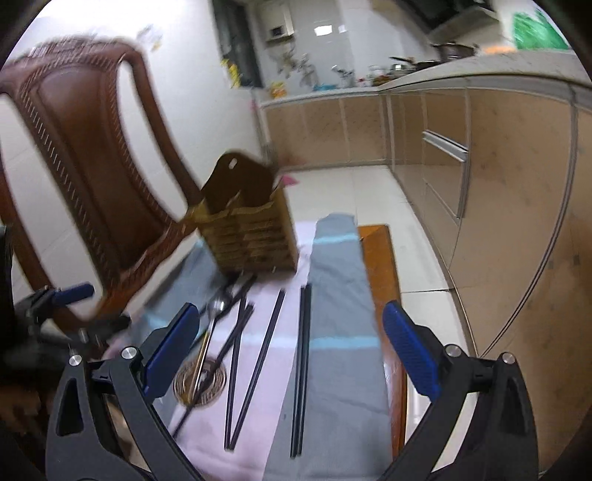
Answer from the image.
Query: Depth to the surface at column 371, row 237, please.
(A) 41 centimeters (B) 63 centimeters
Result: A
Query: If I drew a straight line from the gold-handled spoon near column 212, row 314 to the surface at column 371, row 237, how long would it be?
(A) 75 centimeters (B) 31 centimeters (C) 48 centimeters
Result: B
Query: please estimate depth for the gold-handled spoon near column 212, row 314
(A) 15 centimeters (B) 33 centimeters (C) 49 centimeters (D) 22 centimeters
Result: B
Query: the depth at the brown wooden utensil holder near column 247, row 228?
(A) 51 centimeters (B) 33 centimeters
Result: B
